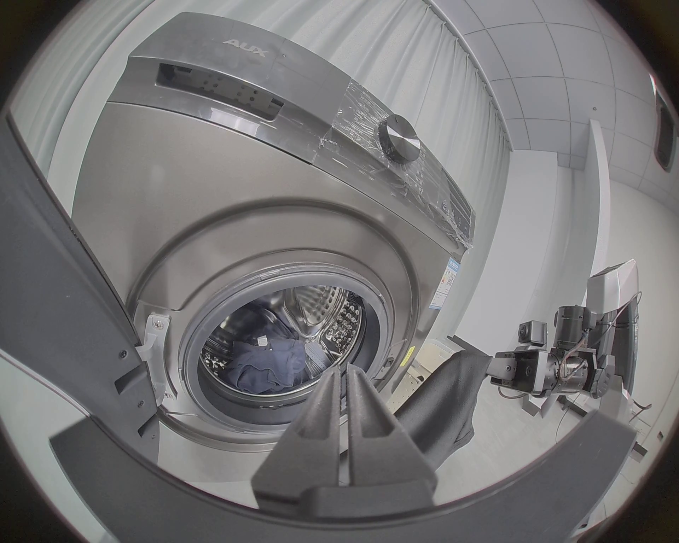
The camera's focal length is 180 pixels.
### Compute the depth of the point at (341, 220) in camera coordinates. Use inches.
Around 7.8 inches.

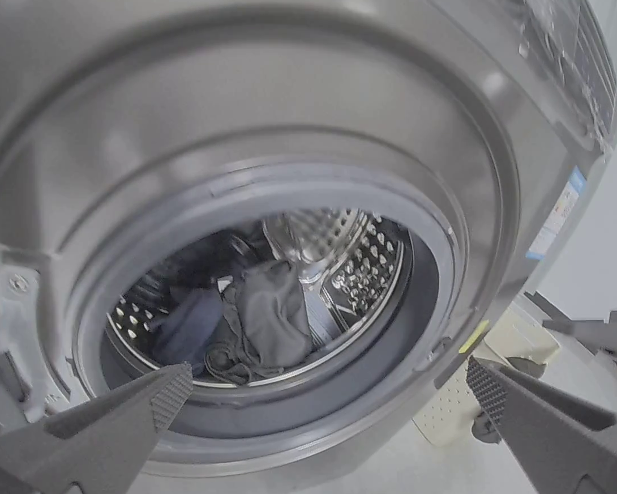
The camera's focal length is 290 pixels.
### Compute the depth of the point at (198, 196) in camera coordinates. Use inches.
Around 5.1 inches.

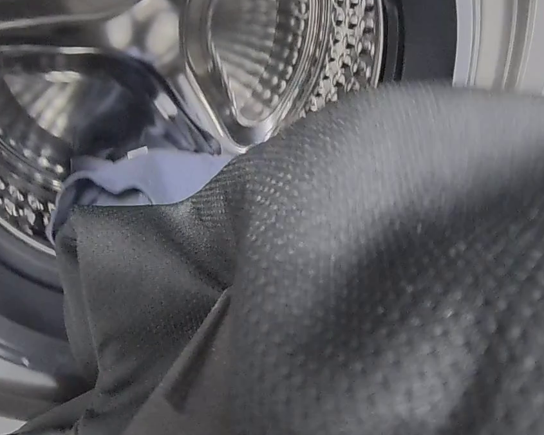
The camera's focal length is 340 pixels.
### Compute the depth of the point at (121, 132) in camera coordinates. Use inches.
Around 16.6 inches.

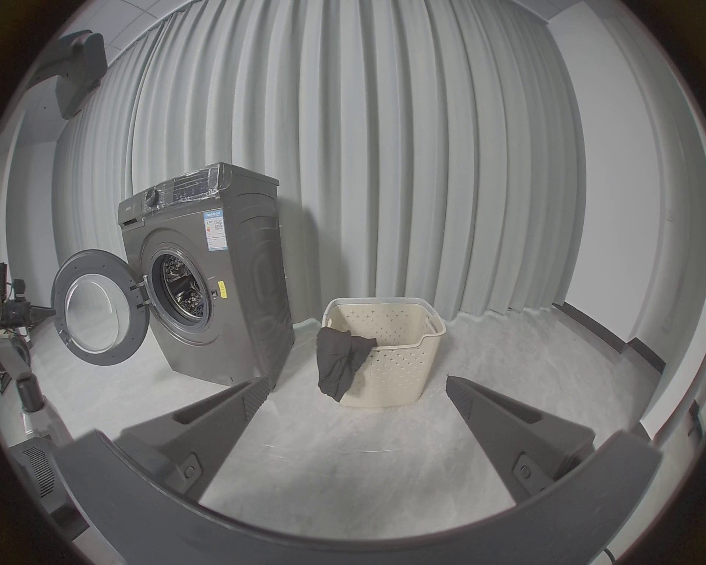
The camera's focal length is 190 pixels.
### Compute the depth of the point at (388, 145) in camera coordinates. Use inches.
Around 32.9 inches.

